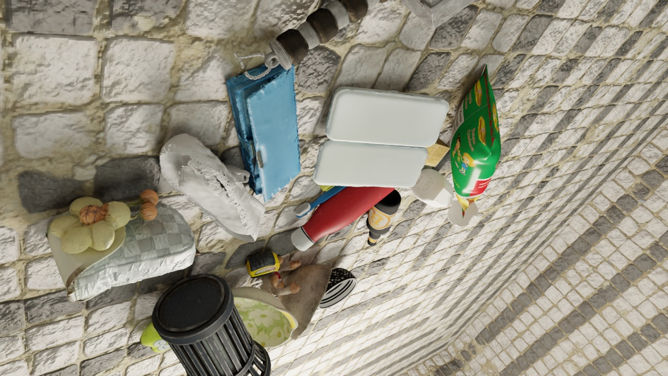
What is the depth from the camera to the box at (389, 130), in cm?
80.7
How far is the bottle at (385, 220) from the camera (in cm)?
110.4
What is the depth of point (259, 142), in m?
0.67
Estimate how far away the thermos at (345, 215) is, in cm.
94.1
